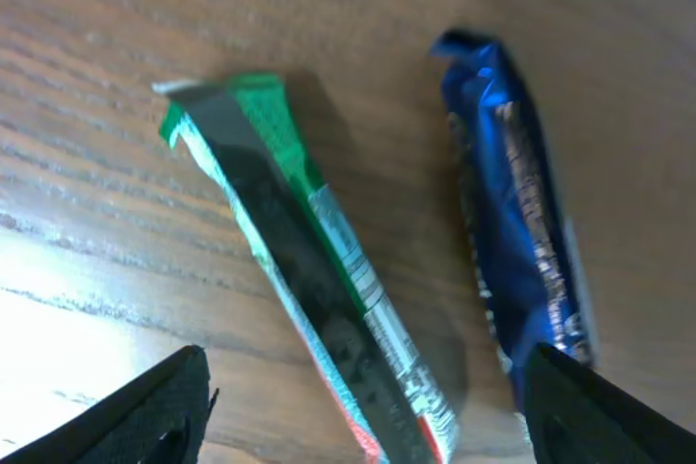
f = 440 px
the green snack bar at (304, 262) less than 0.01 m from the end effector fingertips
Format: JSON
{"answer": false}
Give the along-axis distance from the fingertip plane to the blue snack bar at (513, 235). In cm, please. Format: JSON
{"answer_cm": 3.9}
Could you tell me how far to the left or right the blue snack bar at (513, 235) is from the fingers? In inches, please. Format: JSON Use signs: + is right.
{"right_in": 1.7}
